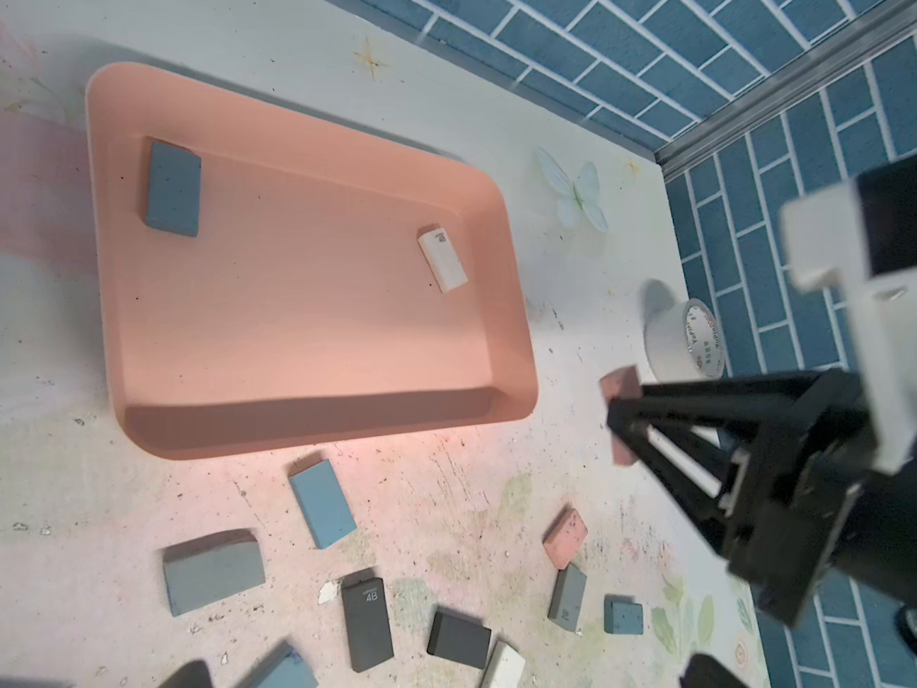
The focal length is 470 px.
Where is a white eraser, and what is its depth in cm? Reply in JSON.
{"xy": [441, 259], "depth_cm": 37.4}
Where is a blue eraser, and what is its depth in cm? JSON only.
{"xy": [177, 167], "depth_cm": 26.7}
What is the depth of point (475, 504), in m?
0.361
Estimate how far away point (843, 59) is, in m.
0.536
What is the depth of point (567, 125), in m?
0.534
